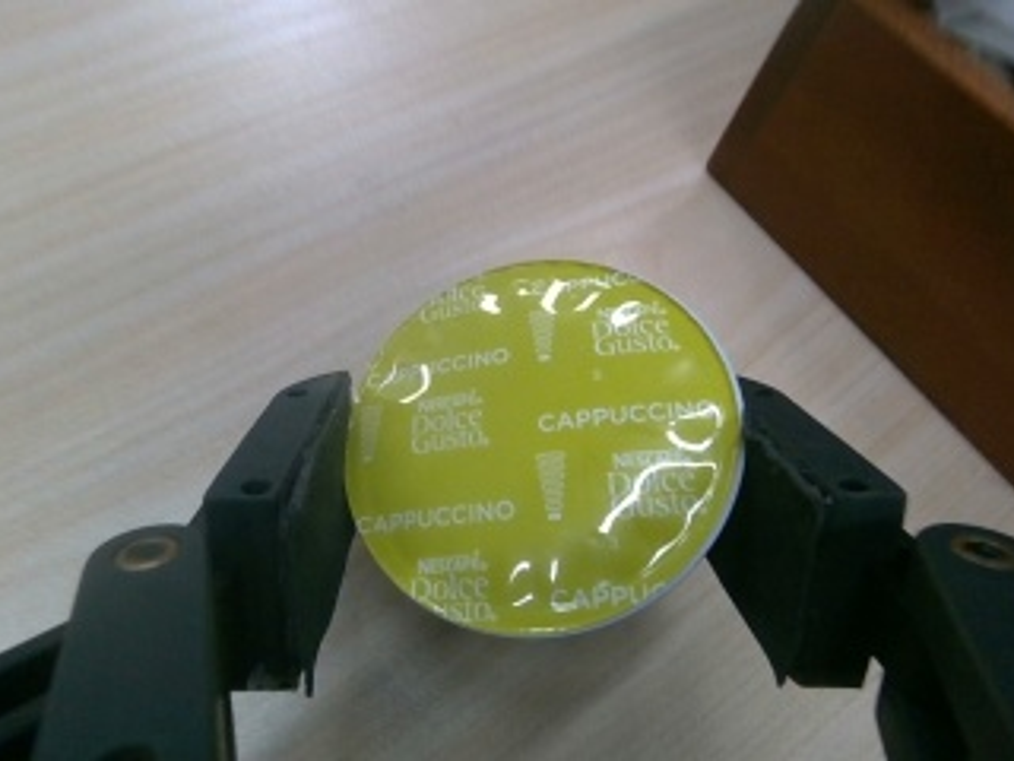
Q1. narrower than 2 centimeters, the yellow-green Dolce Gusto cappuccino capsule? True or false?
A1. False

Q2. How far does the camera sit from the yellow-green Dolce Gusto cappuccino capsule?
A2. 7.8 centimeters

